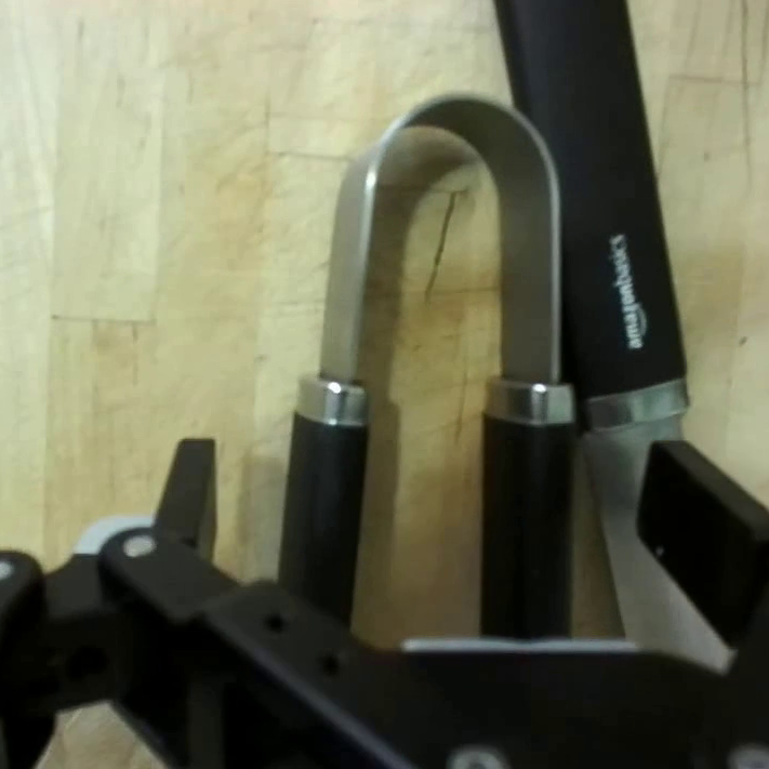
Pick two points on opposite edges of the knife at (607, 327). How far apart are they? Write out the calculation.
Physical span ≈ 2.5 cm
Endpoints: (566, 335), (677, 315)
Span in the image = √((677 − 566)² + (335 − 315)²) = 113 px
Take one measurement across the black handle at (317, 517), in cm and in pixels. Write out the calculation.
Physical span ≈ 1.6 cm
Endpoints: (283, 514), (359, 522)
Span in the image = √((359 − 283)² + (522 − 514)²) = 76 px
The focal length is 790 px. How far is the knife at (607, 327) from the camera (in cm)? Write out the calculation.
Depth = focal length × physical span / span in the image = 790 × 2.5 / 113 = 17.5 cm
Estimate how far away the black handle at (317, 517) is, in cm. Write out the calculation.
Depth = focal length × physical span / span in the image = 790 × 1.6 / 76 = 16.6 cm
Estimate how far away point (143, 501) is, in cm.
18.2
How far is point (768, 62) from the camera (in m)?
0.19
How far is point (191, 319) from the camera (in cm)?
18.0
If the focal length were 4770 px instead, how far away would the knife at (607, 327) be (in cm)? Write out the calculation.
Depth = focal length × physical span / span in the image = 4770 × 2.5 / 113 = 105.5 cm
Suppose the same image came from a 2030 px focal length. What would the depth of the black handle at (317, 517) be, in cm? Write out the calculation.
Depth = focal length × physical span / span in the image = 2030 × 1.6 / 76 = 42.7 cm
